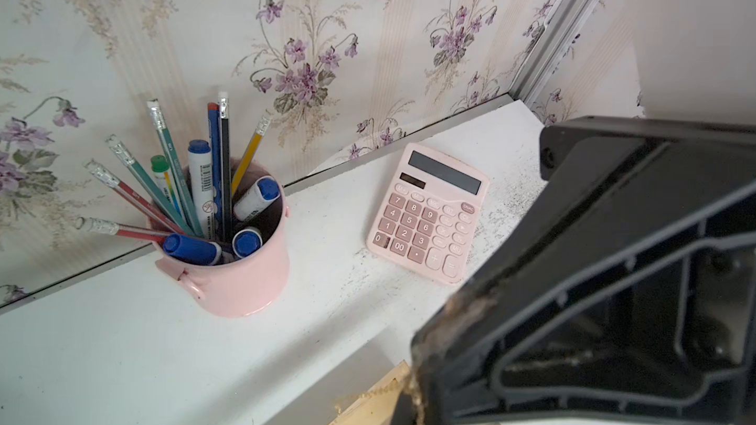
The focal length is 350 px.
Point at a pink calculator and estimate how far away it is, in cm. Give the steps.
Pixel: (429, 208)
Edges: (410, 269), (456, 160)
Span in pixels = sqrt((456 - 410)^2 + (269 - 160)^2) = 118 px
Actual span: about 14.7 cm
Distance from the camera = focal length * actual span / span in pixels = 350 * 14.7 / 118 = 43.6 cm
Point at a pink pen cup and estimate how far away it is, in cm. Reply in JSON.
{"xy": [233, 289], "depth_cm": 28.3}
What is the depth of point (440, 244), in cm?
42.1
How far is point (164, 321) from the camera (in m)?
0.321
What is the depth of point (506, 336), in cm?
7.3
